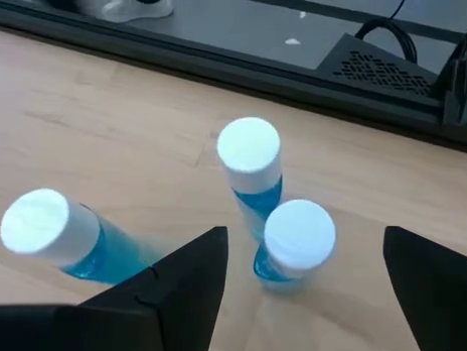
Input: To shift the view from the blue white-capped tube at (296, 250) toward the white cap at (49, 228), should the camera pan right or left?
A) right B) left
Output: B
Input: Sweeping across the image from its right edge, which of the blue white-capped tube at (296, 250) or the white cap at (49, 228) would the gripper draw level with first?
A) the white cap B) the blue white-capped tube
Output: B
